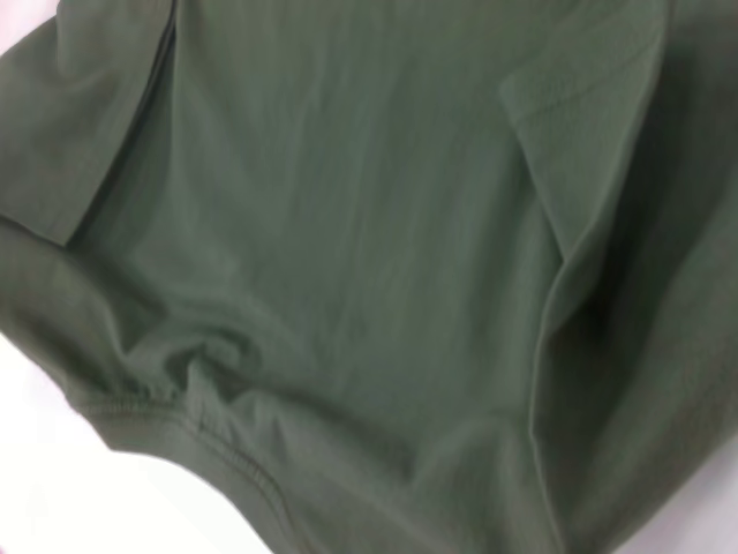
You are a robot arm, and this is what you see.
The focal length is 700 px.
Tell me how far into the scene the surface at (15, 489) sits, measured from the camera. about 43.7 cm
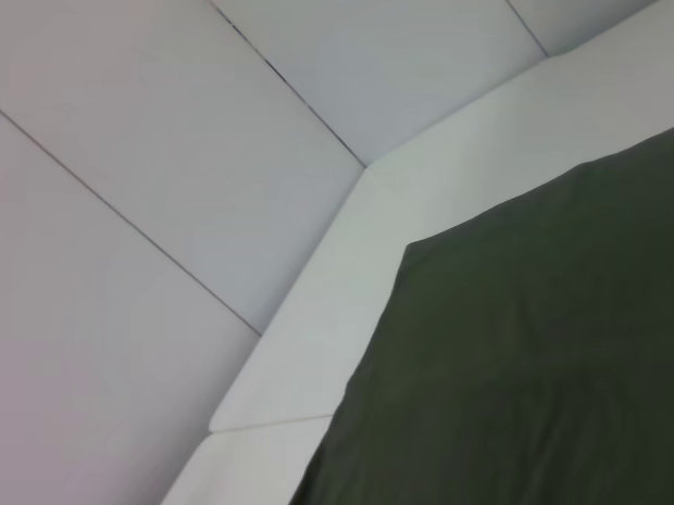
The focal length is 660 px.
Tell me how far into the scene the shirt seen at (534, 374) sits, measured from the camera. about 49.4 cm
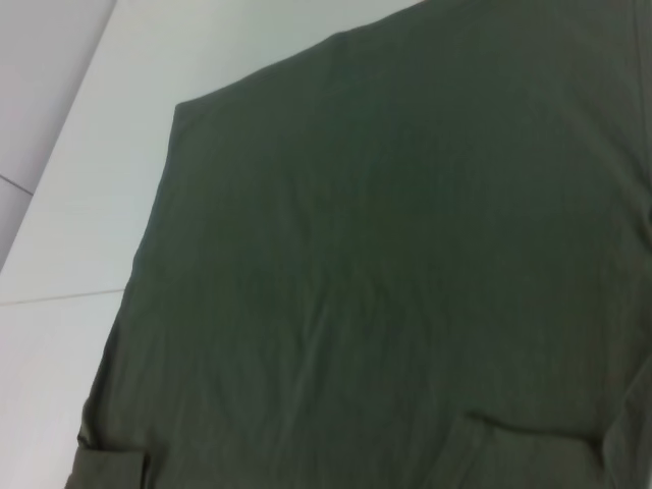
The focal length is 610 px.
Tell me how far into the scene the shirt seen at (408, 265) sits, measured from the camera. about 46.6 cm
